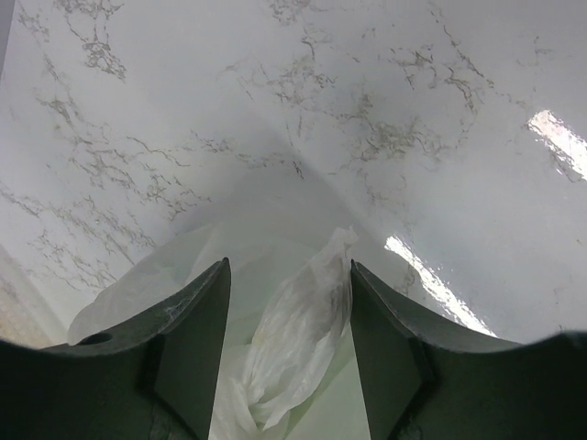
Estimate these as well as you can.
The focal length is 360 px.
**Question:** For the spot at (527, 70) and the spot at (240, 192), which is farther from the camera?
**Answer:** The spot at (240, 192), I'd say.

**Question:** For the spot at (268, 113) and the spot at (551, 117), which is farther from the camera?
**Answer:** The spot at (268, 113), I'd say.

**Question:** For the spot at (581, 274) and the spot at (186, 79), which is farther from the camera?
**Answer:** The spot at (186, 79), I'd say.

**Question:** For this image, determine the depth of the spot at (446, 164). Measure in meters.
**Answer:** Roughly 0.206m.

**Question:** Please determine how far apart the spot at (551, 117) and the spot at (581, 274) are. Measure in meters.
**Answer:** Somewhere around 0.087m.

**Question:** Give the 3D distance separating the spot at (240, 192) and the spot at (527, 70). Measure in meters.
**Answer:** ~0.193m

